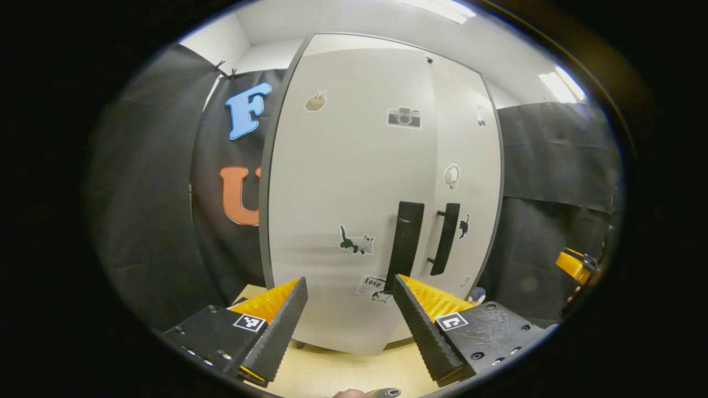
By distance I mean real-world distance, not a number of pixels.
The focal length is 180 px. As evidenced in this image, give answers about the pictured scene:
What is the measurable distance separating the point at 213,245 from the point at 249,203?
13.89 inches

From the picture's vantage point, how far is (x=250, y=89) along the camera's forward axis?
2.064ft

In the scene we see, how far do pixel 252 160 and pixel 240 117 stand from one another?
281mm

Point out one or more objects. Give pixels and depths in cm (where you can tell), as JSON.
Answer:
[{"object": "cat", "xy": [357, 242]}, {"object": "cabinet", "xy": [354, 166], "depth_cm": 25.9}, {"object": "tabletop", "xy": [332, 370]}]

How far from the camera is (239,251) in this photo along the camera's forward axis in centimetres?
73.6

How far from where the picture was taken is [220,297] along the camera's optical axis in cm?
68.2

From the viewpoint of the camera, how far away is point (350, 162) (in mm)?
258

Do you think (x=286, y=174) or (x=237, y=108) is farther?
(x=237, y=108)

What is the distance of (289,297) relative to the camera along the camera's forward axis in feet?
0.33

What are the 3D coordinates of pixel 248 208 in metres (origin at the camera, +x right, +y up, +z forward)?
(-0.492, -0.034, 0.729)

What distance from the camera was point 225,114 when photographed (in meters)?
0.62

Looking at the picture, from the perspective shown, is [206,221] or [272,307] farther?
[206,221]

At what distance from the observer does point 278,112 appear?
241 millimetres

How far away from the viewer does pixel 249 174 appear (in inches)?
28.01

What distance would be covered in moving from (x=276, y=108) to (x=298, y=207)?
0.20m

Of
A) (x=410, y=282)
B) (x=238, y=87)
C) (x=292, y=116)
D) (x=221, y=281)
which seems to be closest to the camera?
(x=410, y=282)

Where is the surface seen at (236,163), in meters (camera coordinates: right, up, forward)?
(-0.552, 0.207, 0.687)

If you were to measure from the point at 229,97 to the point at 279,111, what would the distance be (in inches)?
31.67
